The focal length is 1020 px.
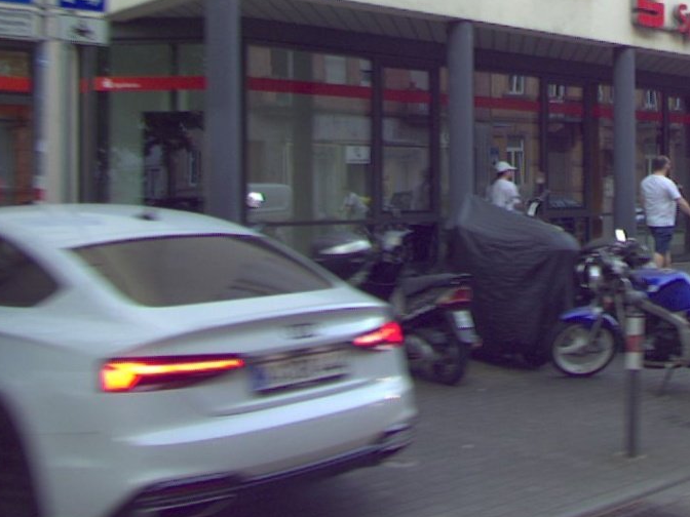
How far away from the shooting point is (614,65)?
44.6 feet

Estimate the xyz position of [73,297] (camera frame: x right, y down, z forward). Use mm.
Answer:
(-1132, 153, 4553)

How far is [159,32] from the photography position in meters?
12.0

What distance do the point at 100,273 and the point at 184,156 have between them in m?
7.83

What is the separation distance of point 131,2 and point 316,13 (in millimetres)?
2065

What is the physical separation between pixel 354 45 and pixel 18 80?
12.9ft

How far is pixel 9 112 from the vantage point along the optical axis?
1255 cm

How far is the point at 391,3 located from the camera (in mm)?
10973

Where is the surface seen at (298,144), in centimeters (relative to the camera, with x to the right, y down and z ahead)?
(-60, -148, 1384)

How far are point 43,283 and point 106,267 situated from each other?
34 cm

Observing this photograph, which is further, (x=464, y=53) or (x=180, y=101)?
(x=180, y=101)

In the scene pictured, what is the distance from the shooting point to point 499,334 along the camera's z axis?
331 inches

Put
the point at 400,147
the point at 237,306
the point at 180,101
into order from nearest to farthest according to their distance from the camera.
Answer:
the point at 237,306 < the point at 180,101 < the point at 400,147

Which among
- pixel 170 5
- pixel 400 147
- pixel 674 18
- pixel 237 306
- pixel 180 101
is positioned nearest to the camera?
pixel 237 306

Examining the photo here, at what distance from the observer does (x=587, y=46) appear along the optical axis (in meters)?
14.3

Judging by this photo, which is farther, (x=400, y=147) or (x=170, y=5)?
(x=400, y=147)

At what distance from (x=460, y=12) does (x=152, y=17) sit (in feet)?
11.6

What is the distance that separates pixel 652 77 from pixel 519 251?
9.52 m

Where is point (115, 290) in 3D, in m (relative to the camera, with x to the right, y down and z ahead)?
(-0.95, 0.12, 4.50)

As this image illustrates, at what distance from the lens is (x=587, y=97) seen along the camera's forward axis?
18065 millimetres

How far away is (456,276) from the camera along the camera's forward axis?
774 cm

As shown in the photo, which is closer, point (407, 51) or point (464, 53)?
point (464, 53)

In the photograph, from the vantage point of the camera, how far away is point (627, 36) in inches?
527
